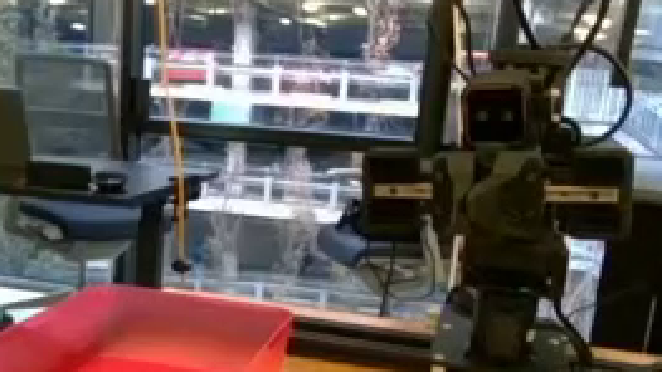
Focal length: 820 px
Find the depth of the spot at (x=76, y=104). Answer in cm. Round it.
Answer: 251
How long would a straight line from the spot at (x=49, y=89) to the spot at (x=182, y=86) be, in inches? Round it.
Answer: 16
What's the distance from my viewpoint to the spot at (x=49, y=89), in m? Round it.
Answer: 2.51
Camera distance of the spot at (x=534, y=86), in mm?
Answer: 597
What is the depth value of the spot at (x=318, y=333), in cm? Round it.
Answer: 75
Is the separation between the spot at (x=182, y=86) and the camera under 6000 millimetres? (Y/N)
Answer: Y
